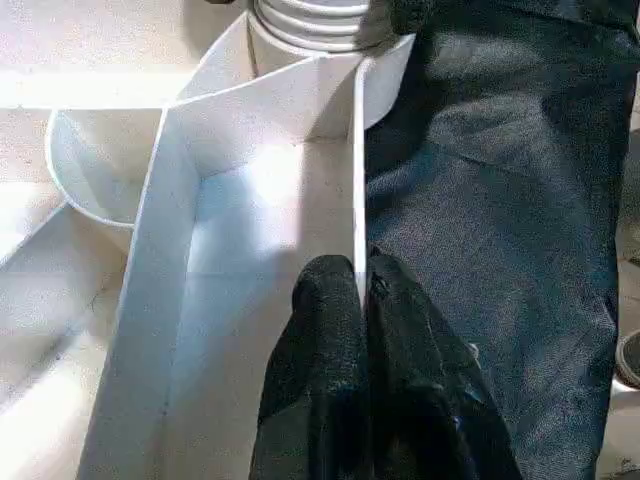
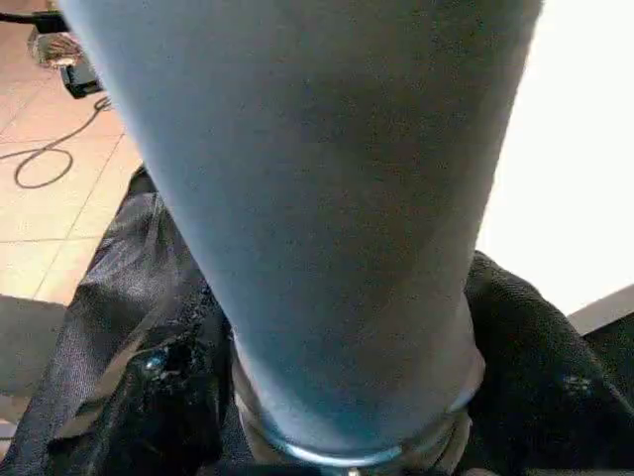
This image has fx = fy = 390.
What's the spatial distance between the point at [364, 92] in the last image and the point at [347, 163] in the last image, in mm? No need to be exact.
8 mm
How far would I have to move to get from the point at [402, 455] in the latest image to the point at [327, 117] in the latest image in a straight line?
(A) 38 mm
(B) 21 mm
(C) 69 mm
C
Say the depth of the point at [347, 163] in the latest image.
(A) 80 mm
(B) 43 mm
B
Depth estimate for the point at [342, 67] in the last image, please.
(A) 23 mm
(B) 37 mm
B
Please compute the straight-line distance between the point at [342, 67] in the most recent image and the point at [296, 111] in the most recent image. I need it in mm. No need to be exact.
6 mm
